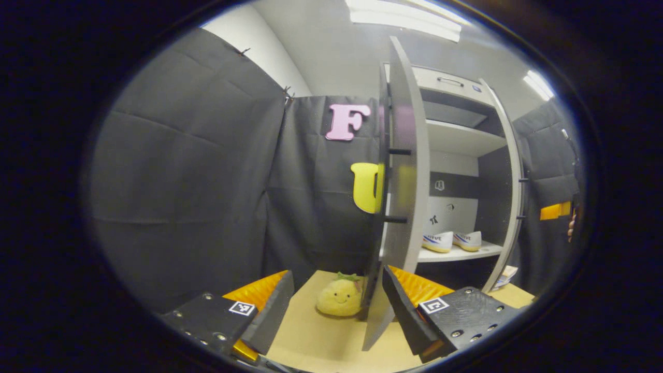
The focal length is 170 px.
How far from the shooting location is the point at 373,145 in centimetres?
96.3

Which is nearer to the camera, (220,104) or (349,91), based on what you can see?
(220,104)

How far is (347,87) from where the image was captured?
2149 millimetres

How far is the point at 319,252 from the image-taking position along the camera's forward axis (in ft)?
3.127

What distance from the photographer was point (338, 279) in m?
0.571

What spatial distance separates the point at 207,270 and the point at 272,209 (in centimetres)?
59.1

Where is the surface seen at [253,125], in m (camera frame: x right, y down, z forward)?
(-0.483, -0.440, 0.866)

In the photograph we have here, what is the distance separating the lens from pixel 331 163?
0.999m

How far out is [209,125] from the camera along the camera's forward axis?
22.64 inches

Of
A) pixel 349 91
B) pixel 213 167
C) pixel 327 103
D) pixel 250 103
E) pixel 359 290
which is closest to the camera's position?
pixel 359 290

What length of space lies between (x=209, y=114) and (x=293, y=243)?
0.960 m

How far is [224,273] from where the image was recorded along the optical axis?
62.9cm

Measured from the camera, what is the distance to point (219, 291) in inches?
21.94

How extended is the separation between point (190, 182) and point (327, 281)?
0.908 meters

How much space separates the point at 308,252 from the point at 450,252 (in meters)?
0.814

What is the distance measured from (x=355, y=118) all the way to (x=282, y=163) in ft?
1.927

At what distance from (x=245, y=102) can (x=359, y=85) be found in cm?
200.6

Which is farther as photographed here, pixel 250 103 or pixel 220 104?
pixel 250 103

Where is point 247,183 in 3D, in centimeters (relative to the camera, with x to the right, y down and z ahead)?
(-48.4, -3.4, 86.3)

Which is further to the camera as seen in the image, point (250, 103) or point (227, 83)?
point (250, 103)

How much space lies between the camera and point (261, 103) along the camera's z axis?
0.904 m

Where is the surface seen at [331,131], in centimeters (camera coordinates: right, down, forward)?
(-0.3, -42.8, 103.7)

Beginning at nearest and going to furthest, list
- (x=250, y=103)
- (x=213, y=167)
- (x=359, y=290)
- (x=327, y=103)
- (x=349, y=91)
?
(x=359, y=290) → (x=213, y=167) → (x=250, y=103) → (x=327, y=103) → (x=349, y=91)
